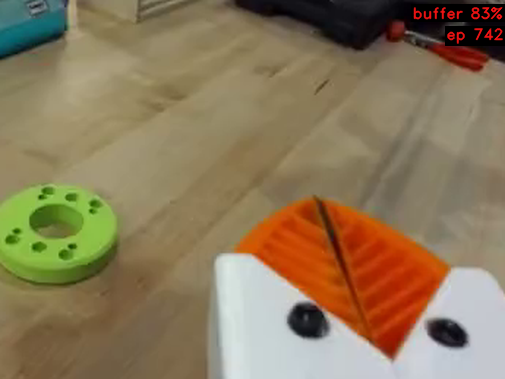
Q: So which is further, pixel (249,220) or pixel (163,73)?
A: pixel (163,73)
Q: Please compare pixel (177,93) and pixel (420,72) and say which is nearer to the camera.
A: pixel (177,93)
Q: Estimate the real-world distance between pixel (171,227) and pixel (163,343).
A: about 11.2 centimetres
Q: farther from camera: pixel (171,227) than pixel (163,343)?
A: yes
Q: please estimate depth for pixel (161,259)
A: about 39.2 centimetres
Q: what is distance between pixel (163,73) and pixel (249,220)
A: about 26.9 centimetres
